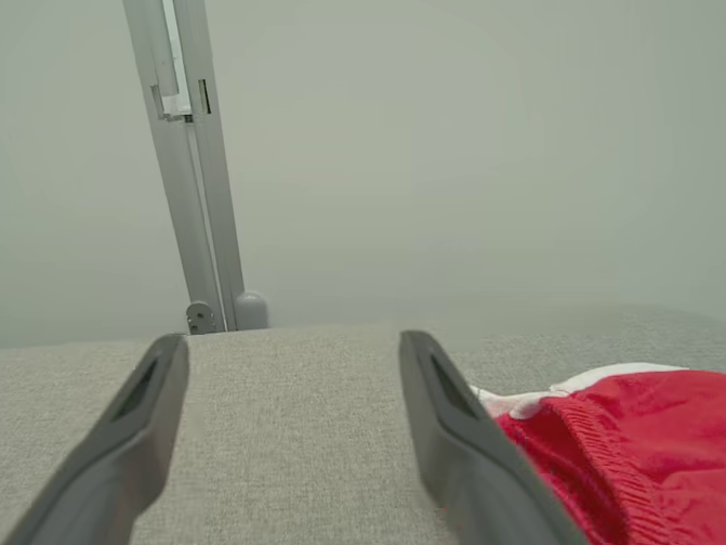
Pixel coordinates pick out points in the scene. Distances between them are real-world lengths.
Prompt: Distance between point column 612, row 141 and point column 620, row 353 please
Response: My estimate is 35.4 cm.

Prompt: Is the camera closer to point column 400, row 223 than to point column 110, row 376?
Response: no

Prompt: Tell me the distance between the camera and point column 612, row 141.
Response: Approximately 65.1 cm.

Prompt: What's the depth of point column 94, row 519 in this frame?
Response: It's about 6.2 cm away.

